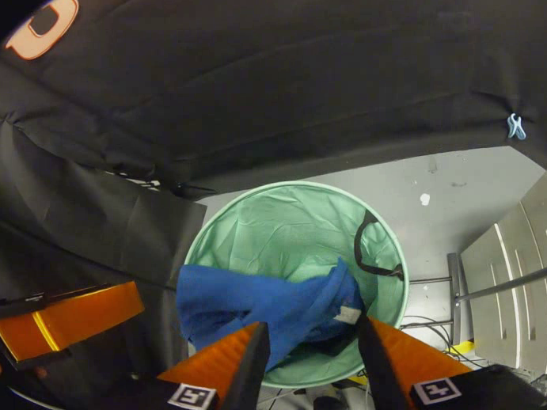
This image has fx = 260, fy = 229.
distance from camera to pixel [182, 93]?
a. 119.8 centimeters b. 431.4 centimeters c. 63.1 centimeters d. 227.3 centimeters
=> c
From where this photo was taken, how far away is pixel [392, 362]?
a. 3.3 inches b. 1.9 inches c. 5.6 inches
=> a
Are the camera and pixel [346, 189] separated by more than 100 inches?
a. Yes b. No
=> b
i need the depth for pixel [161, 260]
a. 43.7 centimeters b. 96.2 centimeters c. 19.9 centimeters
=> b
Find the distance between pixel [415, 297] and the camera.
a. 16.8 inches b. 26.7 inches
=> b
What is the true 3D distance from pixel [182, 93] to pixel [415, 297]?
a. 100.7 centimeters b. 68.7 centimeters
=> a
